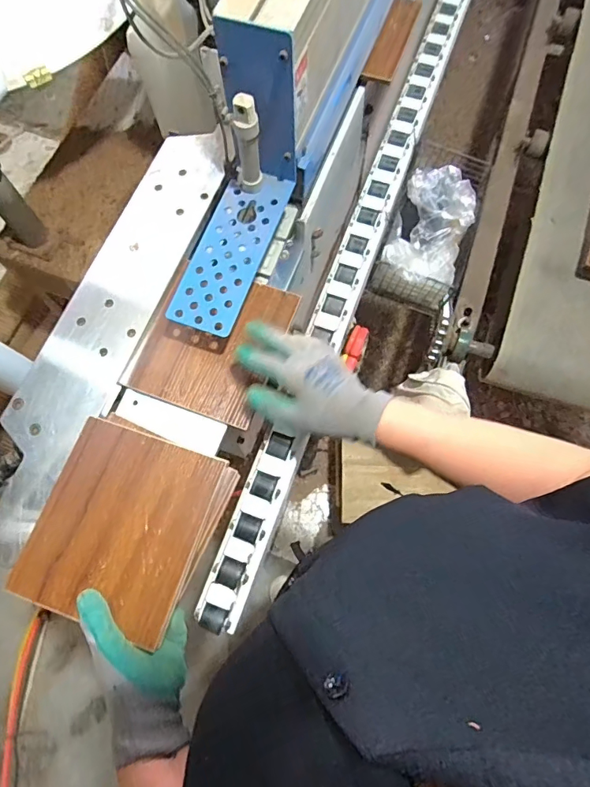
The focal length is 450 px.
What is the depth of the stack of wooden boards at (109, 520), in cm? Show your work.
Opposite edges: (161, 438), (71, 619)
True size ≈ 20.7 cm
Apparent size = √((161 - 71)² + (619 - 438)²) = 202 px
Distance = focal length × true size / apparent size = 450 × 20.7 / 202 = 46.1 cm
